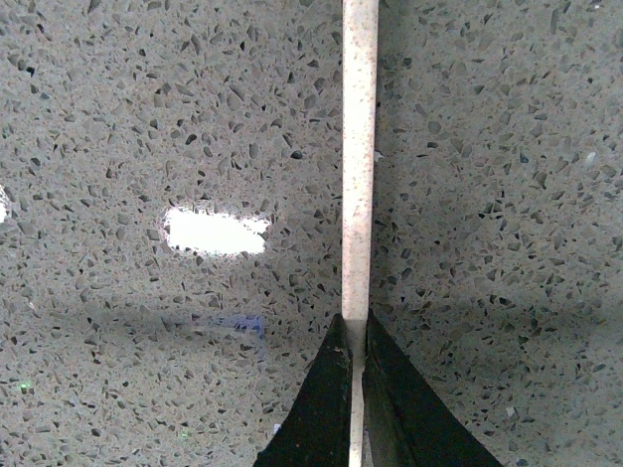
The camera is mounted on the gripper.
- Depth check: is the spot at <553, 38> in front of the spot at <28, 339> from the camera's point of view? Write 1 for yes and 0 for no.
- 1
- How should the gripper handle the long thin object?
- Hold it gently but firmly between the fingers, and keep its long ends from knocking into anything.
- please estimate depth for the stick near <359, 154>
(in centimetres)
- 8.6 centimeters.
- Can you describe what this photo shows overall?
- A long, pale, thin rod runs from the top edge to the bottom edge, with dark gripper fingers around its lower part. Behind it is a grey, speckled, polished surface with a bright white reflection to the left of the rod.
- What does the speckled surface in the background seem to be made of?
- It looks like polished stone or terrazzo, with many small chips set into it.
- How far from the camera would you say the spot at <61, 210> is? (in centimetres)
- 9.9 centimeters.
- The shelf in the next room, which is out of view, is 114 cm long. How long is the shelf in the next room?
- The shelf in the next room is 114 cm long.
